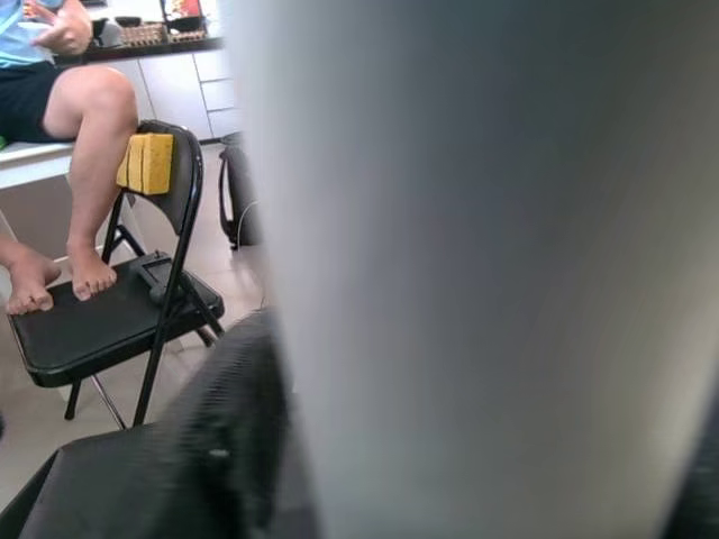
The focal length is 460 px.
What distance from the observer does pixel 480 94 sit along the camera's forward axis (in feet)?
0.12

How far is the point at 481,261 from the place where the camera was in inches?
1.72

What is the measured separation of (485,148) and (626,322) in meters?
0.02

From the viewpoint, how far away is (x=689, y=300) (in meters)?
0.04

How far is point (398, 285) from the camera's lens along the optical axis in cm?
4.7

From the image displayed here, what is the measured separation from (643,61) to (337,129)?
2.5 centimetres

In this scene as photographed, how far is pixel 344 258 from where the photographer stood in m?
0.05

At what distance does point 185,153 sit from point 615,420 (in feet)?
4.19

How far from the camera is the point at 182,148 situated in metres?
1.21

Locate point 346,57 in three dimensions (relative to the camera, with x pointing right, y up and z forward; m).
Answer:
(-0.001, 0.018, 0.039)

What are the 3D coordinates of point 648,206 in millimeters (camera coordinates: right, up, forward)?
(26, 5, 40)

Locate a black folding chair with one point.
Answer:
(101, 310)

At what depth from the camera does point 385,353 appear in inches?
2.04

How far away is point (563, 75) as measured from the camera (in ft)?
0.12
